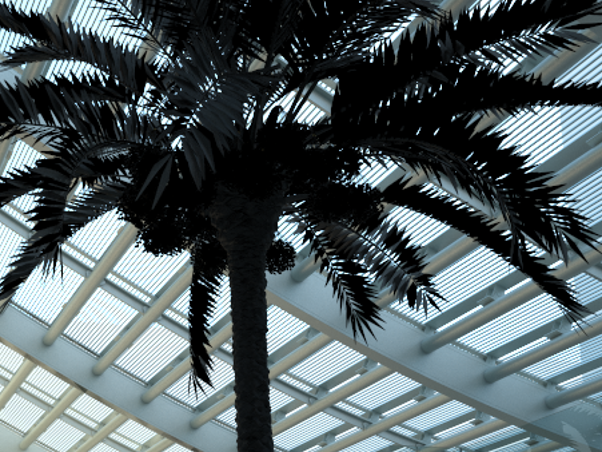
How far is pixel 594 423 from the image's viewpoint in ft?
20.7

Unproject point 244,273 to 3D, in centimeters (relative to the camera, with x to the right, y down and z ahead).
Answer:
(-37, 30, 781)

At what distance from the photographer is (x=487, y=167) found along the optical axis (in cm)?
721

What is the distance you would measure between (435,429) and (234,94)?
12446 millimetres

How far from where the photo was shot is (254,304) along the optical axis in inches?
305

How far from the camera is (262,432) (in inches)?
292

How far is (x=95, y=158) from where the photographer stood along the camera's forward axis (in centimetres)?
837

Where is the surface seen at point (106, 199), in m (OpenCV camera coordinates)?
(-1.44, -0.20, 8.82)

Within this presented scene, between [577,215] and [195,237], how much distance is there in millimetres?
2662

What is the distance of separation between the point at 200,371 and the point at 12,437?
16.0m

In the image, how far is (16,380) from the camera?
21.1 m

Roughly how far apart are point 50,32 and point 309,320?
24.7ft

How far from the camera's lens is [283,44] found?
764 cm

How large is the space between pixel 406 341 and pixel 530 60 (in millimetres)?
4867

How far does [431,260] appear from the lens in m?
13.2

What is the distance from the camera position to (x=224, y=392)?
61.7 ft

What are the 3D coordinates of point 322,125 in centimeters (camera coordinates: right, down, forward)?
(13, -63, 804)
